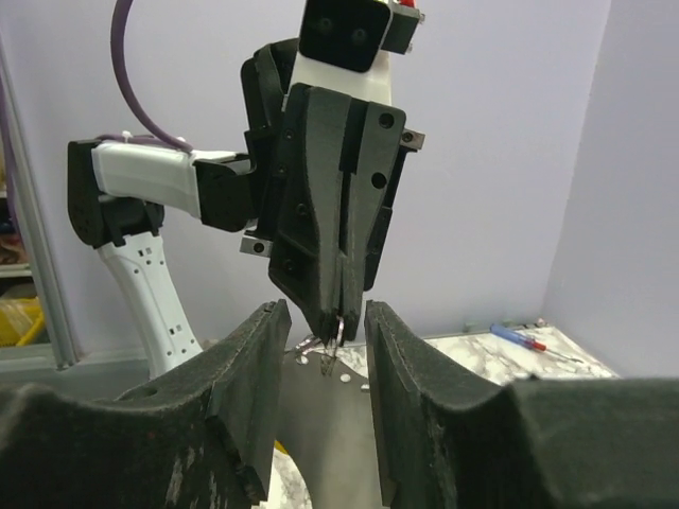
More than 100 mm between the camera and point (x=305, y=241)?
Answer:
Yes.
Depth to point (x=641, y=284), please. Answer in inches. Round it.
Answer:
I'd estimate 30 in.
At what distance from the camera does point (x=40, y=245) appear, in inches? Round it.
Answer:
The camera is 27 in from point (x=40, y=245).
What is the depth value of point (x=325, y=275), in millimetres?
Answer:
Somewhere near 164 mm.
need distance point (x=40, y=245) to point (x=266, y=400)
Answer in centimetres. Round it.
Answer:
Just about 76 cm.
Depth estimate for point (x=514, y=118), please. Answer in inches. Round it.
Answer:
Around 32 in.
